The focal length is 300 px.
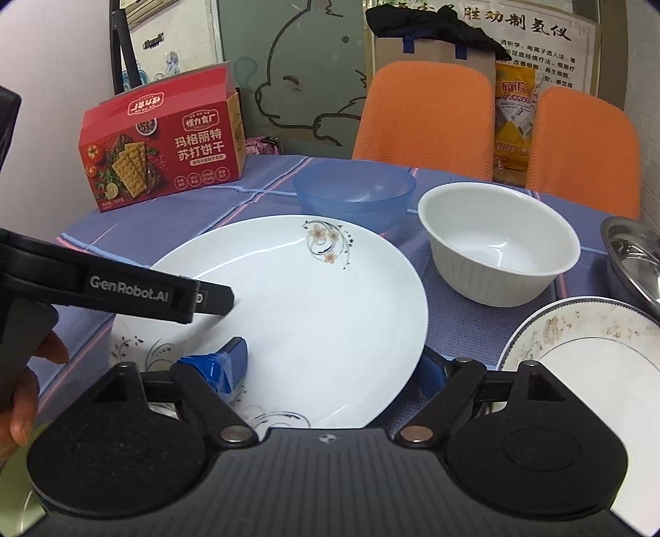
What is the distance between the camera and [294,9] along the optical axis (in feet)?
3.384

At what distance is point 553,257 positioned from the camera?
170 millimetres

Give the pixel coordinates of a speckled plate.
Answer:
(594, 359)

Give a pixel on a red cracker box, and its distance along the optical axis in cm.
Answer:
[161,141], 32.7 cm

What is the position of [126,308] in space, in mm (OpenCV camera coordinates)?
(-76, 15, 96)

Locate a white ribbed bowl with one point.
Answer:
(499, 244)

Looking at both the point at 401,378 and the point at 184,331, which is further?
the point at 184,331

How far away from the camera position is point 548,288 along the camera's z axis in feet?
0.620

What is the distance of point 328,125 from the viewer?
136.2 cm

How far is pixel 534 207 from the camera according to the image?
0.196 m

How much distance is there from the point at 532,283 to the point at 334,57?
137.7cm

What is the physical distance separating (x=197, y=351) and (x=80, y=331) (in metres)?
0.122

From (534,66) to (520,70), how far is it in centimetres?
8.7

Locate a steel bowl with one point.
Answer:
[635, 256]

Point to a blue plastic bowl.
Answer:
(355, 194)

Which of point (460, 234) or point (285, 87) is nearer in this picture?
point (460, 234)

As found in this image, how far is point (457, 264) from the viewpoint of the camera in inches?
6.48

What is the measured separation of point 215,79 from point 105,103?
171mm

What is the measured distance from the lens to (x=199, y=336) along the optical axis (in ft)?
0.569

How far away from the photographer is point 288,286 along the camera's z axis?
200 mm

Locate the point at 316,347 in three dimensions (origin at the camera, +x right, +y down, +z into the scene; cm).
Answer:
(-0.7, 4.0, 15.4)

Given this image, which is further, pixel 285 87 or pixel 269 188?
pixel 285 87
